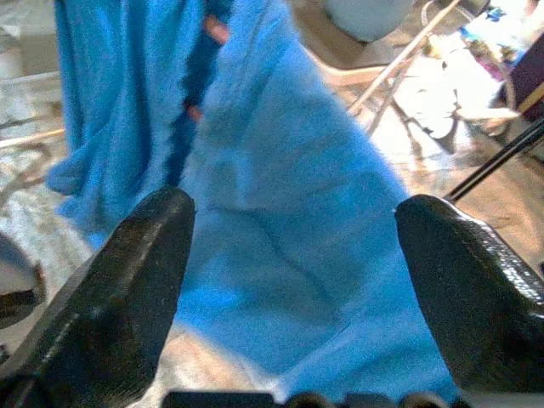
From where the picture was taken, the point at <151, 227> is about 2.9 in away.
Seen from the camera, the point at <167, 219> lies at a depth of 3.1 in.
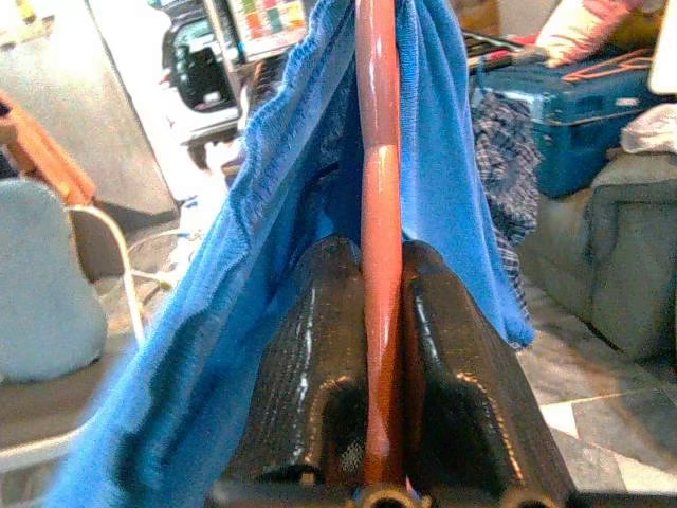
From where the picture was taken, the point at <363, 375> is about 2.4 in away.
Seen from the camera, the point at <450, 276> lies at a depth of 3.0 in.
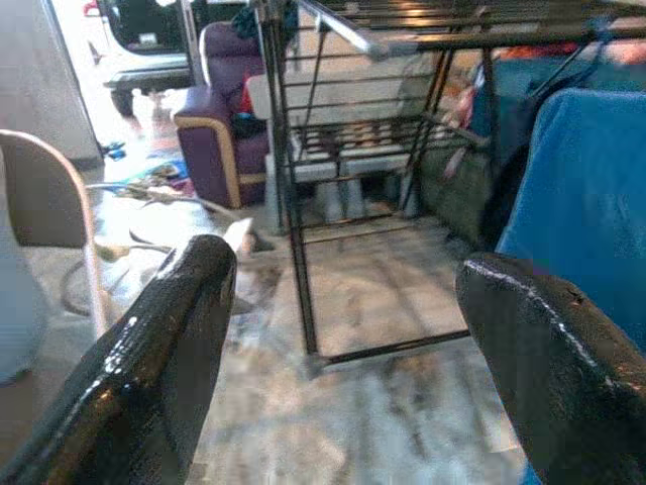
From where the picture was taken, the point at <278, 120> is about 38.2 in away.
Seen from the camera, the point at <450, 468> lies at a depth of 33.4 in.
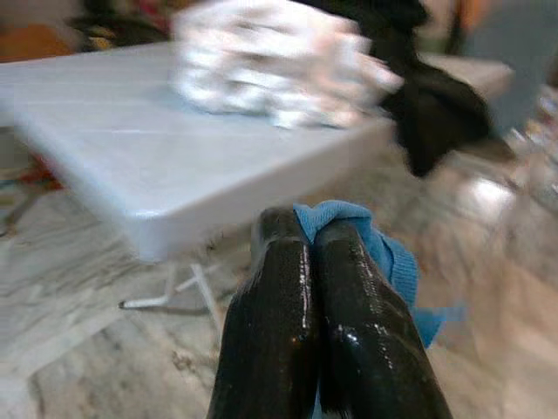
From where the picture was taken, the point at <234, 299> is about 2.8 in away.
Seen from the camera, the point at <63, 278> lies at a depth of 45.7 in.
